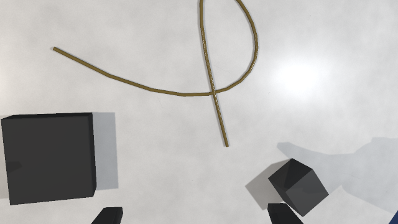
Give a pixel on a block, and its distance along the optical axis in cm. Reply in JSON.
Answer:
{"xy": [298, 187], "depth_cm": 28.2}

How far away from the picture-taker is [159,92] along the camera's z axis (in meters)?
0.27

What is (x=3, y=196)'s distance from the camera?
0.829 ft

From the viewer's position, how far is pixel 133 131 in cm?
27.3

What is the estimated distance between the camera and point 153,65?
0.27m

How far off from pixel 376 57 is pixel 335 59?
0.06 meters

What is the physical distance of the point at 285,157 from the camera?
1.044 feet

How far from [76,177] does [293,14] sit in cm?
27.8

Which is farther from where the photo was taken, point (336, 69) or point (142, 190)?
point (336, 69)

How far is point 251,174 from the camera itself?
31.1 cm

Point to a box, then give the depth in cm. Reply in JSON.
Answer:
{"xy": [49, 157], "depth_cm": 23.3}

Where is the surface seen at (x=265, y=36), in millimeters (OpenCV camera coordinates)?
(72, -83, 291)

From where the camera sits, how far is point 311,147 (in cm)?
32.5

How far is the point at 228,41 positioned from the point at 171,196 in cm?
17.7

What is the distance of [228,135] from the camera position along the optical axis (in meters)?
0.30

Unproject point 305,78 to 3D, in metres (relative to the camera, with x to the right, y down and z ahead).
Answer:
(0.123, -0.039, 0.310)

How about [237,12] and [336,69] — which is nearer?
[237,12]

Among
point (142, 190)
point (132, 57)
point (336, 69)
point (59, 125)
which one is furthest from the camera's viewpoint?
point (336, 69)

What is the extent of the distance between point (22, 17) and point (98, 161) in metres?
0.15
